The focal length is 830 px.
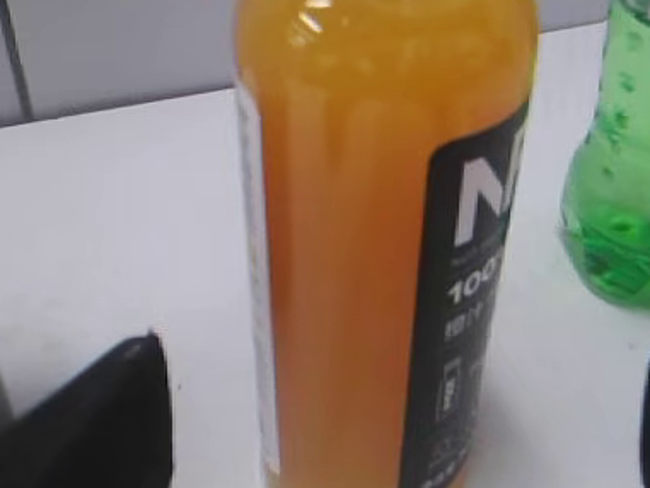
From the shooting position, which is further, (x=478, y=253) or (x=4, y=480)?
(x=478, y=253)

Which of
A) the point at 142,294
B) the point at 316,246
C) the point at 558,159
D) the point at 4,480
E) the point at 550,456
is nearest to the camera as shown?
the point at 4,480

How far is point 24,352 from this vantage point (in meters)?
0.240

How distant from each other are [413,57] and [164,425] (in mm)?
63

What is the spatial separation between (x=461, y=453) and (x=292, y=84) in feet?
0.354

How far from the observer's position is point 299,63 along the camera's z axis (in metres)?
0.122

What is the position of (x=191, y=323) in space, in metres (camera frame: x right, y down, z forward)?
(-0.038, 0.023, 0.250)

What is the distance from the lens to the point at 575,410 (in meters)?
0.230

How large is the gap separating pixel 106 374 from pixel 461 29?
0.067m

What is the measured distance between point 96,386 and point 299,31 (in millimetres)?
56

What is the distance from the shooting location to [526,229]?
0.935 ft

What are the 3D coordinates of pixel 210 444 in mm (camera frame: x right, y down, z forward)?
(-29, 50, 221)

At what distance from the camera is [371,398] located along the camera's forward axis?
16.4 cm

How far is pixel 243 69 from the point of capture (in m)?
0.134

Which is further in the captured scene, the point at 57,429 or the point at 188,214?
the point at 188,214

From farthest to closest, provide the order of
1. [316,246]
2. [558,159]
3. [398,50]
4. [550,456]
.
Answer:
[558,159] > [550,456] > [316,246] > [398,50]

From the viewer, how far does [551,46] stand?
382 millimetres

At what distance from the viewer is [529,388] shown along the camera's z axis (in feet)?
0.772

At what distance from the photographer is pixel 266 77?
12.7 cm

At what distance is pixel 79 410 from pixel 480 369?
99mm

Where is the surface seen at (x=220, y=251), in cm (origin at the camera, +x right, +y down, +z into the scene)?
(-3.3, 0.2, 27.3)

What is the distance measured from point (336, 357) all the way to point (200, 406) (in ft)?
0.272

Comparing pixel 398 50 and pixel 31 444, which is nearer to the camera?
pixel 31 444
